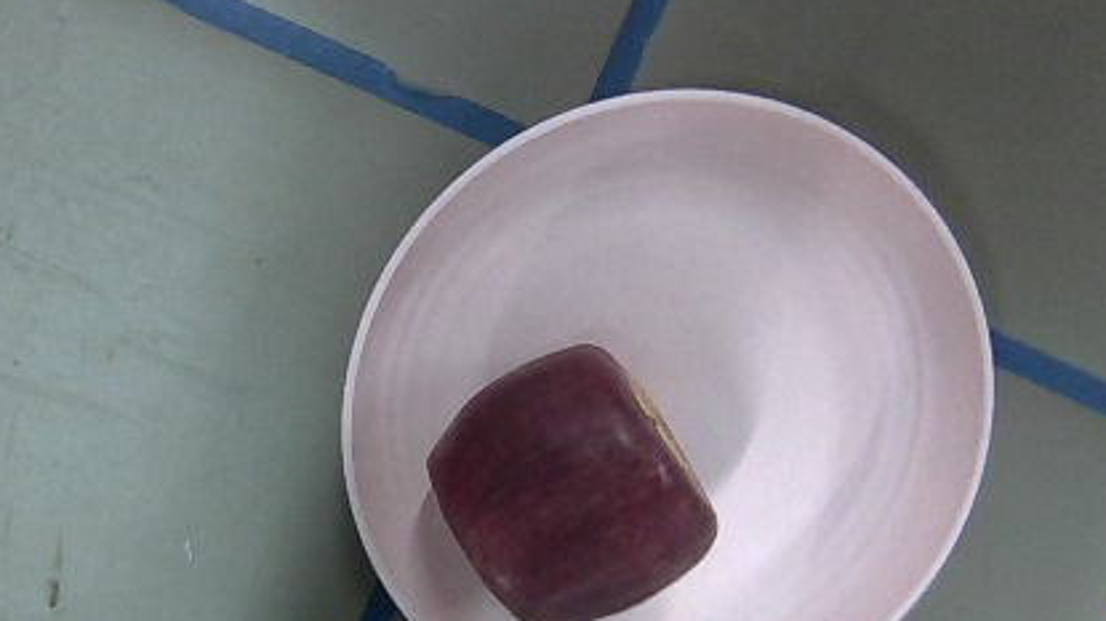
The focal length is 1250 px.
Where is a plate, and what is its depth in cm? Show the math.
Pixel: (718, 235)
Edges: (345, 410), (990, 410)
Apparent span = 990 - 345 = 645 px
Physical span ≈ 19.4 cm
Distance = focal length * physical span / apparent span = 1250 * 19.4 / 645 = 37.6 cm
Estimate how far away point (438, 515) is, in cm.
40.0
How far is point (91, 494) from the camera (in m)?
0.402
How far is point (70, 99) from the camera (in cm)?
36.5
